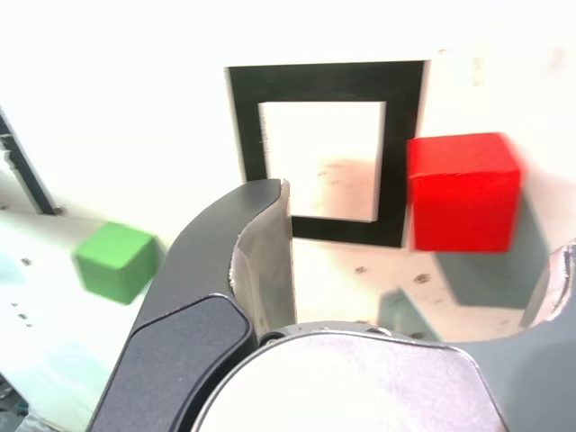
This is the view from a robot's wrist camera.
- camera range to the green cube at [112, 261]: 24 centimetres
- camera range to the red cube at [463, 191]: 14 centimetres
- camera range to the surface at [500, 70]: 15 centimetres
- camera range to the surface at [314, 89]: 17 centimetres
- camera range to the surface at [47, 70]: 21 centimetres
- camera range to the surface at [401, 184]: 19 centimetres
